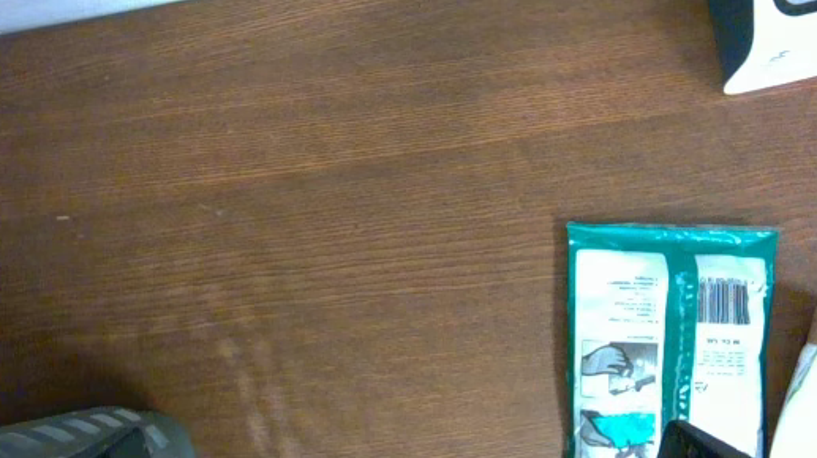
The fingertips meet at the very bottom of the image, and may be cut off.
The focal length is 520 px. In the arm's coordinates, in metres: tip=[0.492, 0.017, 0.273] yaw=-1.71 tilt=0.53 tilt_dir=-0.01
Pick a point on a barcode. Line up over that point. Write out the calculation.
Barcode: pixel (724, 297)
Where the gripper would land: (435, 344)
Offset right in the image ~ 0.196 m
Offset up in the image ~ 0.035 m
Image right, in the arm's axes = (cos(yaw), sin(yaw)) = (cos(-1.71), sin(-1.71)) = (-0.139, -0.990)
Image up, in the arm's axes = (-sin(yaw), cos(yaw)) = (0.990, -0.139)
Move = offset right * image right + offset up * image up = 0.196 * (-0.139, -0.990) + 0.035 * (0.990, -0.139) = (0.007, -0.199) m
New position = tip + move = (0.492, 0.017) + (0.007, -0.199) = (0.499, -0.182) m
Length of the move = sqrt(0.007**2 + (-0.199)**2) = 0.199 m
Lined up before moving (within 0.02 m)? 0.199 >= 0.02, so no
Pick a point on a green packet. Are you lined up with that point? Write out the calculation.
Green packet: pixel (670, 285)
Where the gripper would land: (435, 344)
Offset right in the image ~ 0.160 m
Offset up in the image ~ 0.043 m
Image right, in the arm's axes = (cos(yaw), sin(yaw)) = (cos(-1.71), sin(-1.71)) = (-0.139, -0.990)
Image up, in the arm's axes = (-sin(yaw), cos(yaw)) = (0.990, -0.139)
Move = offset right * image right + offset up * image up = 0.160 * (-0.139, -0.990) + 0.043 * (0.990, -0.139) = (0.020, -0.164) m
New position = tip + move = (0.492, 0.017) + (0.020, -0.164) = (0.512, -0.147) m
Length of the move = sqrt(0.020**2 + (-0.164)**2) = 0.165 m
Lined up (within 0.02 m)? 0.165 >= 0.02, so no
